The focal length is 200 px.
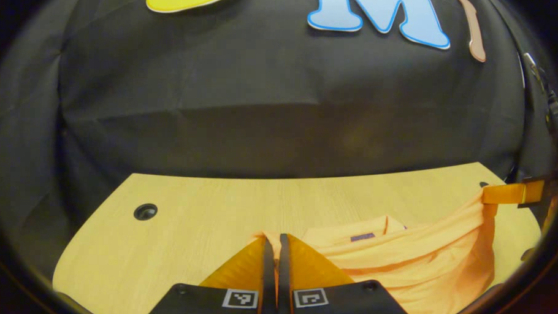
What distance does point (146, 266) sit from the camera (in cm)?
20.9

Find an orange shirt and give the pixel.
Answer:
[422, 265]

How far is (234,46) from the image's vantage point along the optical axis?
0.34 meters

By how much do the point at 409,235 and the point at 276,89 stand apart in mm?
391

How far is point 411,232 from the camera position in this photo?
0.809ft

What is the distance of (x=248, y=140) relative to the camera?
423mm

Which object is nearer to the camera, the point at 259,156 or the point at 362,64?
the point at 362,64

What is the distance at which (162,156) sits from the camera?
45.4 cm

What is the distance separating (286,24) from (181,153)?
1.368ft

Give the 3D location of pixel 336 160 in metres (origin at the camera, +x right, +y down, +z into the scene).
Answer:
(0.134, 0.010, 0.441)

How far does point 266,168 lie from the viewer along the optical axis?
1.499 ft

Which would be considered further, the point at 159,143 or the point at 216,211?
the point at 159,143

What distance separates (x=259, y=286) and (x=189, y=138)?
418 mm

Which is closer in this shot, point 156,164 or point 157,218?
point 157,218

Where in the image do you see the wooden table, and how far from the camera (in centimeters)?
(189, 216), 33.0 centimeters

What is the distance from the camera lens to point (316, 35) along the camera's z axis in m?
0.32

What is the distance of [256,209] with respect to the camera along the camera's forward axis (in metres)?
0.36

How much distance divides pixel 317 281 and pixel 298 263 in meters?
0.02

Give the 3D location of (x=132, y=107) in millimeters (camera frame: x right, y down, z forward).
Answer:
(-383, -140, 391)
